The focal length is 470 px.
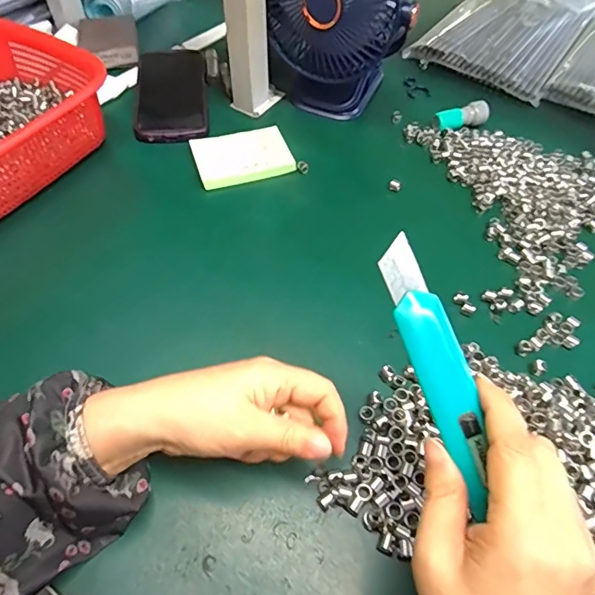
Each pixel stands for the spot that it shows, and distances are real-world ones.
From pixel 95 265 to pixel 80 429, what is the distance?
23.6 cm

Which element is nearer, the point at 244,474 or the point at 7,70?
the point at 244,474

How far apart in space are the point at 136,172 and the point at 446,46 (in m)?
0.44

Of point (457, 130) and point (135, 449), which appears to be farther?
point (457, 130)

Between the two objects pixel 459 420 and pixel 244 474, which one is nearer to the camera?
pixel 459 420

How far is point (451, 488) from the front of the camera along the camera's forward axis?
0.21 meters

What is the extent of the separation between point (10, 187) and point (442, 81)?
0.51 meters

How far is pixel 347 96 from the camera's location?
1.766 ft

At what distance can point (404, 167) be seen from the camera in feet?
1.65

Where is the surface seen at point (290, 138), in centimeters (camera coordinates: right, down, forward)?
(-0.8, -17.4, 51.5)

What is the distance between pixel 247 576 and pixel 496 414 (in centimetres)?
17.2

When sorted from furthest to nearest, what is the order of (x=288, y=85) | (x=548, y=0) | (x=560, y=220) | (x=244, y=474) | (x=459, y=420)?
(x=548, y=0), (x=288, y=85), (x=560, y=220), (x=244, y=474), (x=459, y=420)

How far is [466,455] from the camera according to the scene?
0.21 metres

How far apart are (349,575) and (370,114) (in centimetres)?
48.1

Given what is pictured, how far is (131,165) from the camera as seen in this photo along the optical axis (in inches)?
18.97

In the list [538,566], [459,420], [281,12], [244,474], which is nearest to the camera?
[538,566]

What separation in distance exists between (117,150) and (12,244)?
0.14 metres

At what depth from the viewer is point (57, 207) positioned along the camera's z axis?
0.46m

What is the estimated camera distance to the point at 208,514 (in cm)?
28.8

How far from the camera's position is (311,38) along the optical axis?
49.1cm

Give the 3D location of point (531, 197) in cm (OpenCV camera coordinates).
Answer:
(22.9, -9.8, 45.3)

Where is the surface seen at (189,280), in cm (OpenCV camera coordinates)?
(-10.6, -1.7, 46.0)

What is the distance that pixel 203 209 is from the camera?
0.47 metres
